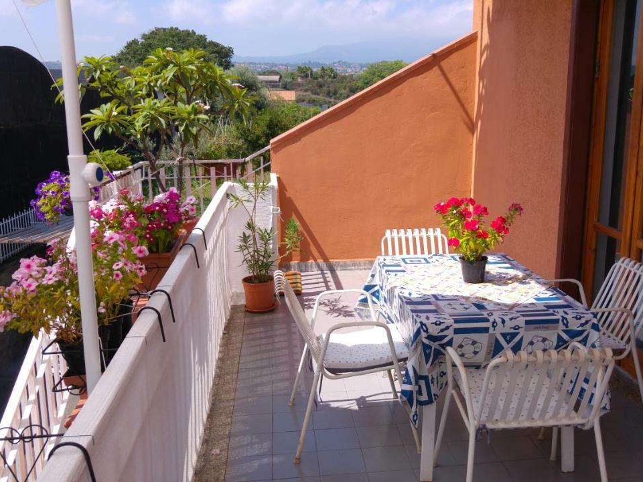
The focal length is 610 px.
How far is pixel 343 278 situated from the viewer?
22.1 feet

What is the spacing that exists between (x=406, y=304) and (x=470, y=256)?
60 cm

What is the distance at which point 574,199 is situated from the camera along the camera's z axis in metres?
4.40

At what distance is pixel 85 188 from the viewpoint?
1.79 meters

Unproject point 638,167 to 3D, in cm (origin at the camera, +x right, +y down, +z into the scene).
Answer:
(197, -46, 371)

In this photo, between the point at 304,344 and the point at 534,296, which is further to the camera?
the point at 304,344

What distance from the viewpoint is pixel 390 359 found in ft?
10.4

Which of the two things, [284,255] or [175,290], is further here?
[284,255]

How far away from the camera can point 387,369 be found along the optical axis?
317 centimetres

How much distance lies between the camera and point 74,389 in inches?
104

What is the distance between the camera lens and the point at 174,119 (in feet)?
14.4

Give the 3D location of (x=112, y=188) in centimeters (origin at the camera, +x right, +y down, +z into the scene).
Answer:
(-184, -47, 551)

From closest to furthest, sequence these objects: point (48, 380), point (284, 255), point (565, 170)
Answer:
1. point (48, 380)
2. point (565, 170)
3. point (284, 255)

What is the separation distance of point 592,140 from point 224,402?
3.13 metres

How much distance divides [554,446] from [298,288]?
136 inches

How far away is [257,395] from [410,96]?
419cm

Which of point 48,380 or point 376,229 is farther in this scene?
point 376,229

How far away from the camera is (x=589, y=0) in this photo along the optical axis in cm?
420

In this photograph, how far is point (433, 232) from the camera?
495cm

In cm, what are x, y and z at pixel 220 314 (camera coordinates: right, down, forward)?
(-76, 56, 463)

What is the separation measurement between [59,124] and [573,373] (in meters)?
13.4

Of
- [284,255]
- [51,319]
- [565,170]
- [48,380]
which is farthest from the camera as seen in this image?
[284,255]

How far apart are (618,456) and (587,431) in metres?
0.25
